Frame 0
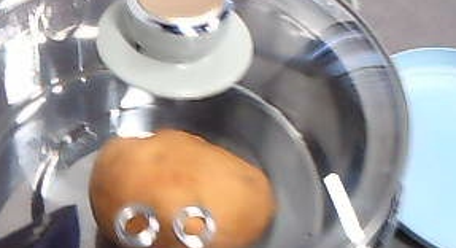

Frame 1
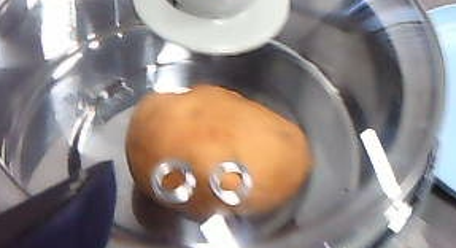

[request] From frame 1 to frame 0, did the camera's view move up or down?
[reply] Up
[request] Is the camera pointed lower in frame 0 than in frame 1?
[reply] No
